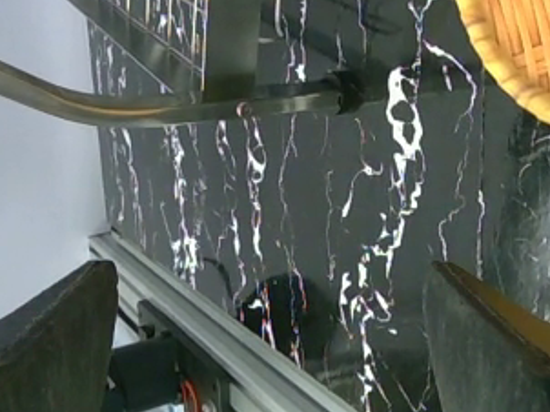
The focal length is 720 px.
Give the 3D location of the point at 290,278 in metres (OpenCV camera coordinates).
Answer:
(0.010, 0.047, 0.471)

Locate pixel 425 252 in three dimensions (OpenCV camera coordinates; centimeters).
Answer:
(7.3, 2.2, 34.7)

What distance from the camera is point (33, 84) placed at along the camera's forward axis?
0.292m

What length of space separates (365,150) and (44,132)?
60.1cm

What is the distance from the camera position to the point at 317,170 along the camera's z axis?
0.419 m

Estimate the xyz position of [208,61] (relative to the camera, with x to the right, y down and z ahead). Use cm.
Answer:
(-3.2, -7.1, 34.7)

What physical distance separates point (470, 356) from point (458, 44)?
215mm

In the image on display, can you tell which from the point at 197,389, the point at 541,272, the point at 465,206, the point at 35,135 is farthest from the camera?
the point at 35,135

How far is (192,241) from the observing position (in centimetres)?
61.4

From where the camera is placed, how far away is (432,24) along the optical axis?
1.031ft

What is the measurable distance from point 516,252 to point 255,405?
31.1 cm

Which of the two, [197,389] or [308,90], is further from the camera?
[197,389]

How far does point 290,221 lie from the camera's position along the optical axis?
458 mm

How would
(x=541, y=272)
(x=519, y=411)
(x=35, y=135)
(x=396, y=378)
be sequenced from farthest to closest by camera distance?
1. (x=35, y=135)
2. (x=396, y=378)
3. (x=541, y=272)
4. (x=519, y=411)

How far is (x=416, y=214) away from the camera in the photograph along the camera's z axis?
34.8 cm

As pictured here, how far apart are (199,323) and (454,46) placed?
391 millimetres

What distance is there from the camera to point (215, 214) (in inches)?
22.08

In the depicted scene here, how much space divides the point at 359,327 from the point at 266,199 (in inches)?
4.56

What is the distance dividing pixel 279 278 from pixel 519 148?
23.3cm

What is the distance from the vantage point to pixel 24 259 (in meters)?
0.899

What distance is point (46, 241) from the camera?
2.978ft

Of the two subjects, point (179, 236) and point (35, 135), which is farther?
point (35, 135)

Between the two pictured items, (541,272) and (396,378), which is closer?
(541,272)
